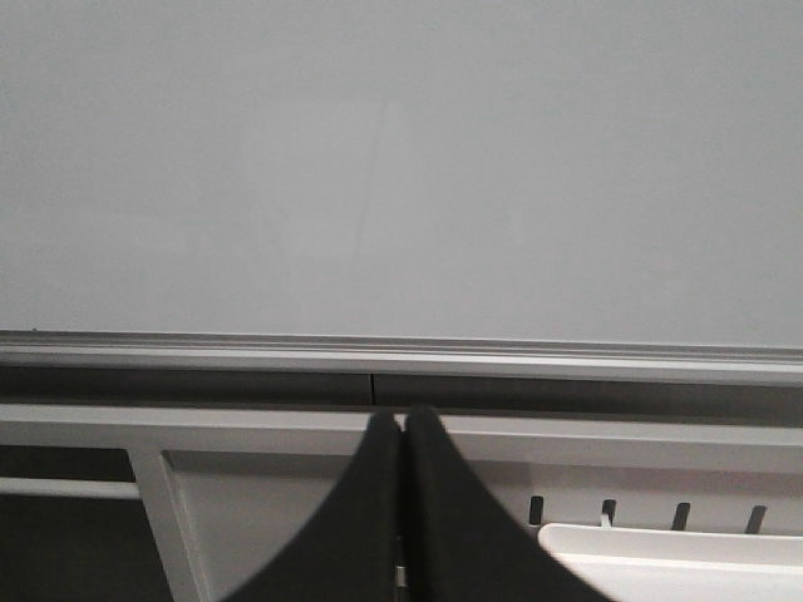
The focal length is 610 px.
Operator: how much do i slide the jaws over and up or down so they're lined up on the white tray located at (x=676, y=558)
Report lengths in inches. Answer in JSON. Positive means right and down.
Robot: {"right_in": 6.3, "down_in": 8.1}
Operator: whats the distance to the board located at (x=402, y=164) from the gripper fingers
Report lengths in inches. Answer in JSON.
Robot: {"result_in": 6.9}
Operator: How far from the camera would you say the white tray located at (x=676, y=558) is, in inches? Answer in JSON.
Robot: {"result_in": 14.3}
